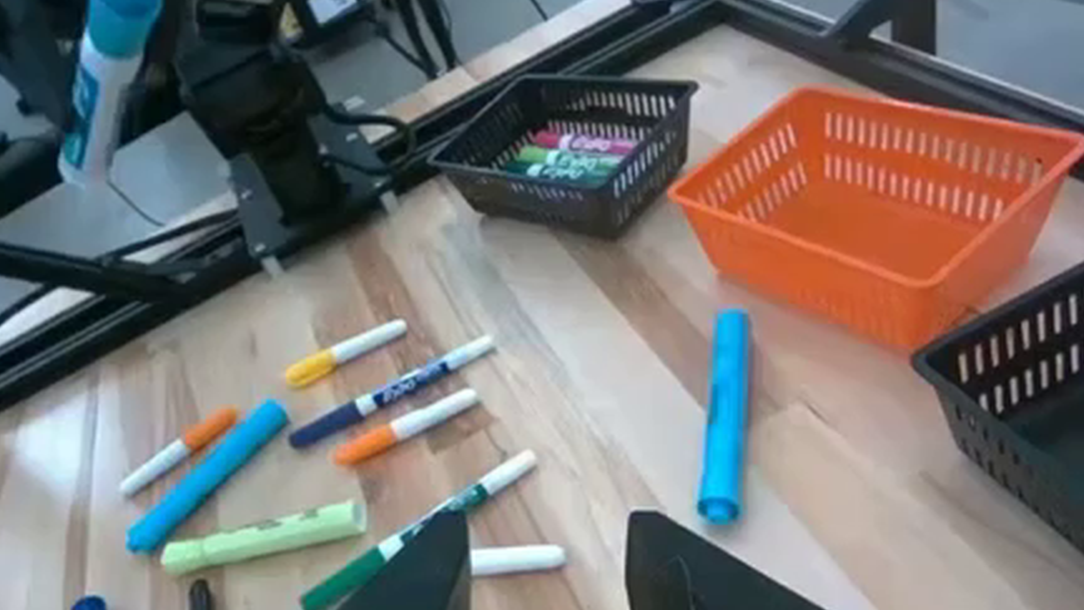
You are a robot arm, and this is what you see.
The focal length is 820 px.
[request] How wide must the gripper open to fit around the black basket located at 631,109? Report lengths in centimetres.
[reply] The physical width of the black basket located at 631,109 comes out to 17cm.
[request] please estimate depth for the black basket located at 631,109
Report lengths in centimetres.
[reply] The black basket located at 631,109 has a depth from the camera of 55cm.
